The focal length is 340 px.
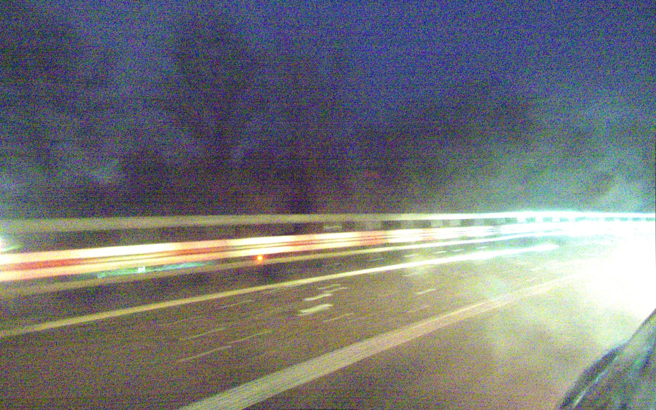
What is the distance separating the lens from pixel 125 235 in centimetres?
494

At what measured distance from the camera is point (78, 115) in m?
18.4

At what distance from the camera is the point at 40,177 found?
1781cm

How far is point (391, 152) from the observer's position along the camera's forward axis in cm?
3029

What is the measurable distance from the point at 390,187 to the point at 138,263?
88.1ft

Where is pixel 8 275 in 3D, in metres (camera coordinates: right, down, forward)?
(-3.77, 0.85, 4.05)

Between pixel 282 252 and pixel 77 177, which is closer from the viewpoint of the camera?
pixel 282 252

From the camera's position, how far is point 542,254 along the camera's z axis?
33.6 feet

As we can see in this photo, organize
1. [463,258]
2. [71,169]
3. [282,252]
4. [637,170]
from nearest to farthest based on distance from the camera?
[282,252]
[463,258]
[71,169]
[637,170]

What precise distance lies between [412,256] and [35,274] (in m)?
7.64

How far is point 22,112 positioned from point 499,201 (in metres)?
36.0

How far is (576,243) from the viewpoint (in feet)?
42.7

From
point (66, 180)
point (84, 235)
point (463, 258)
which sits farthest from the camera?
point (66, 180)

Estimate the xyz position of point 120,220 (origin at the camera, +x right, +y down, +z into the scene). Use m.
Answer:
(-3.03, 0.28, 5.05)

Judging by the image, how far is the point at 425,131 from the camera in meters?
23.4

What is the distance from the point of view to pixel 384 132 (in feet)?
95.0

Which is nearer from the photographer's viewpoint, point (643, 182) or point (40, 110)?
point (40, 110)

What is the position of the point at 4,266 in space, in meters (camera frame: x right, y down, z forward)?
(-3.77, 0.74, 4.01)

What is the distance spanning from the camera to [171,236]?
529 centimetres

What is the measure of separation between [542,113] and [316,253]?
23563 mm

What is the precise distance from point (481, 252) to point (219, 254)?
7719 mm

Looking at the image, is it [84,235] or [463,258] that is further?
[463,258]

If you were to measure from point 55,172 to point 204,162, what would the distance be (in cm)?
785
